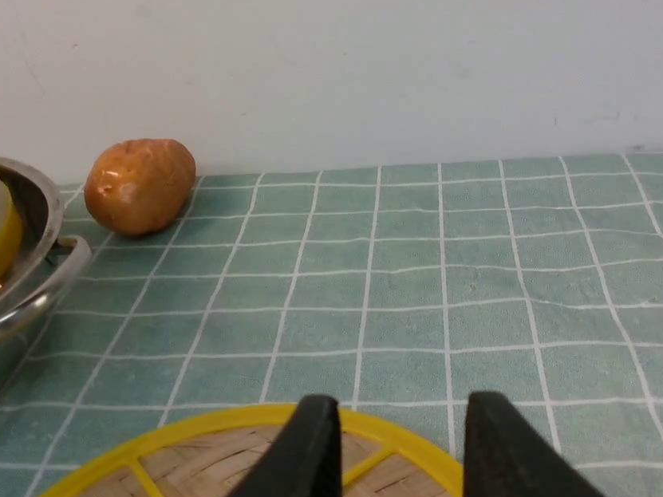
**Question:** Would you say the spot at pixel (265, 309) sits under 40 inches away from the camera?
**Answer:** yes

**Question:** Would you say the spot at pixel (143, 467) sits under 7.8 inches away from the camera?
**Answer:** no

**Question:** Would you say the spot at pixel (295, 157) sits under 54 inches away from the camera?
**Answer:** yes

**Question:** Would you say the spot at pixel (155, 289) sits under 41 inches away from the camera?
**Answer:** yes

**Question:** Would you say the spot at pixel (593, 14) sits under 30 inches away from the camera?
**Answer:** yes

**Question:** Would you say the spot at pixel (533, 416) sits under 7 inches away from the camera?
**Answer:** no

